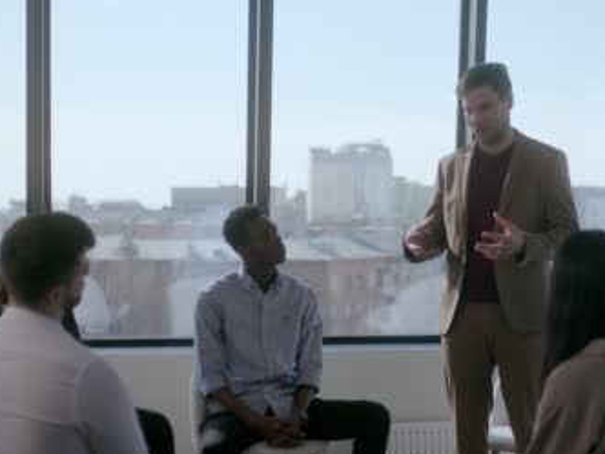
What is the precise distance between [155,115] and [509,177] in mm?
1766

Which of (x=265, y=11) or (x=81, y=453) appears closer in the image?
(x=81, y=453)

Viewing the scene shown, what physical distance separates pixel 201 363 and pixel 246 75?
138 cm

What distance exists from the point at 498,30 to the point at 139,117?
1653 millimetres

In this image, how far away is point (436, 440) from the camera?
4.41 meters

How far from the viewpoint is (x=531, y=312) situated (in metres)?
3.34

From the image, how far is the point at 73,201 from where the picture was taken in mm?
4497

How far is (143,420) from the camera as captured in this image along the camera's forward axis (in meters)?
3.66

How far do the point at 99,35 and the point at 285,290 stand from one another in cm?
142

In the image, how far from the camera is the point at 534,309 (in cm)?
335

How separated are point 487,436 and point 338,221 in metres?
1.42

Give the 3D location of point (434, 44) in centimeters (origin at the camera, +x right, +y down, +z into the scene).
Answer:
(60, -83, 461)

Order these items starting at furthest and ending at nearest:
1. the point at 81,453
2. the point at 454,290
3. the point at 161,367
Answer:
the point at 161,367 > the point at 454,290 > the point at 81,453

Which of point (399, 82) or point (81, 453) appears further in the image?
point (399, 82)

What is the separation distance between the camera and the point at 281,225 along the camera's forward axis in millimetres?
4599

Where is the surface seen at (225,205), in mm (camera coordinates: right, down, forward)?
(-340, -96, 4568)

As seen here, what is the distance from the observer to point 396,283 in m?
4.68

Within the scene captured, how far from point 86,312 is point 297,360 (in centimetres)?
108

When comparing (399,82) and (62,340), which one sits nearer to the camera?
(62,340)

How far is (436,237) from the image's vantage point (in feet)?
11.9

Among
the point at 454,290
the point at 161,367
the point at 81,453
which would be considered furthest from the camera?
the point at 161,367

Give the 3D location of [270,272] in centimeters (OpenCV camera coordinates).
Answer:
(-12, 18, 394)

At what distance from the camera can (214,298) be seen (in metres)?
3.86
